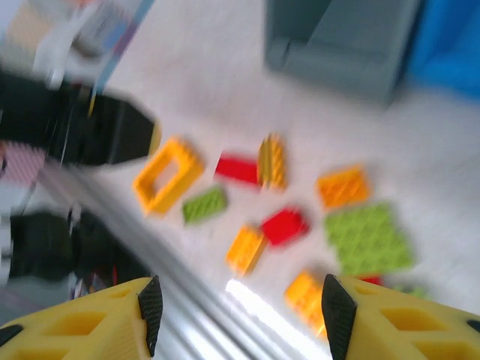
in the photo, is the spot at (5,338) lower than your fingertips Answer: Yes.
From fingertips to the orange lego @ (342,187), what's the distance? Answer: 233 millimetres, roughly.
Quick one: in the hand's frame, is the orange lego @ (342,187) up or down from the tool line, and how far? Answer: It's 65 millimetres down in the gripper's frame.
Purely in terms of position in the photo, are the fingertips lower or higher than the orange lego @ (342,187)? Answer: The fingertips are lower in the photo.
